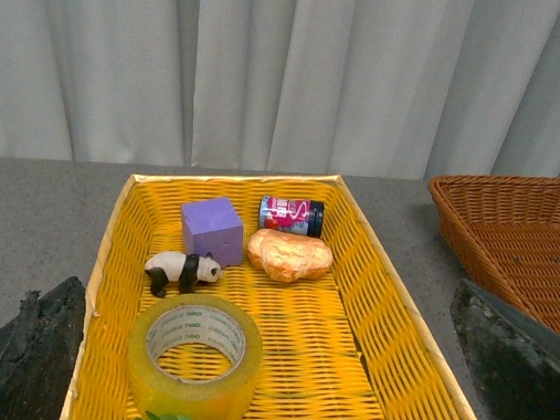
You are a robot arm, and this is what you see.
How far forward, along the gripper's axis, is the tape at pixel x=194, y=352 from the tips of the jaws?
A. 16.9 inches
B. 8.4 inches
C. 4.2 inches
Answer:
B
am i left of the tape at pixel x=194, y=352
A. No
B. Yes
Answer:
A
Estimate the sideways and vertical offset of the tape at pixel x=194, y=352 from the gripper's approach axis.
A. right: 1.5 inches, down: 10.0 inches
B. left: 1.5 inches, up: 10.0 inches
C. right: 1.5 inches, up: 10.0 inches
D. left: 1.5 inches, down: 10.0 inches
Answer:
D
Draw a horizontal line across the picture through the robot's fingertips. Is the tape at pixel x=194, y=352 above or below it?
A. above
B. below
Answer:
B
